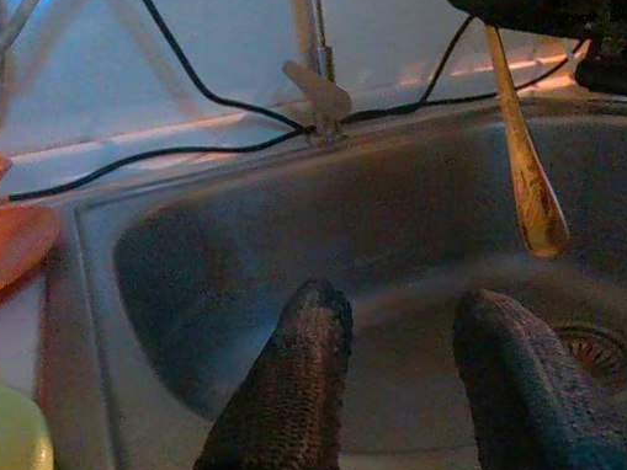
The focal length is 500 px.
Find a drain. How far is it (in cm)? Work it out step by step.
Pixel: (595, 346)
Endpoints: (575, 323), (624, 378)
Size in the image = √((624 − 575)² + (378 − 323)²) = 74 px
Real size ≈ 7.1 cm
Depth = focal length × real size / size in the image = 500 × 7.1 / 74 = 48.0 cm
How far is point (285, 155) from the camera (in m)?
0.47
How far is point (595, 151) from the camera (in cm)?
49.4
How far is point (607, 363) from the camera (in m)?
0.46
